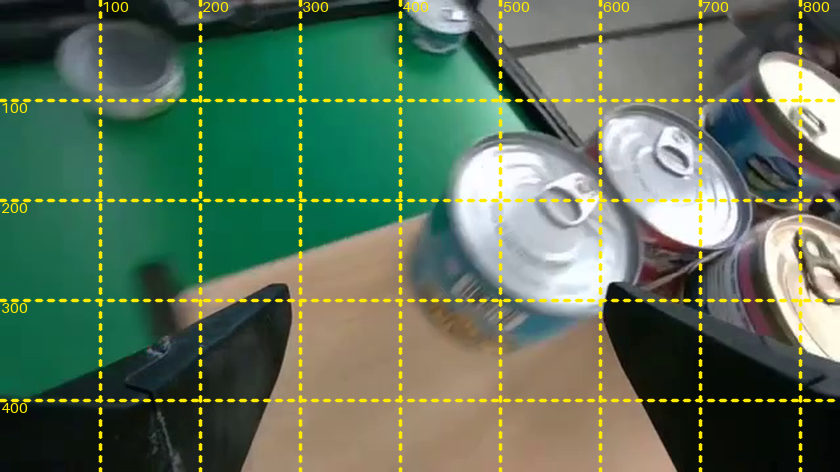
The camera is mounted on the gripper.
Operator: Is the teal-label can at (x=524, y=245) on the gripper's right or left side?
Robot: right
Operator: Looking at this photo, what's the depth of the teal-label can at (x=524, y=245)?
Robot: The depth is 0.16 m.
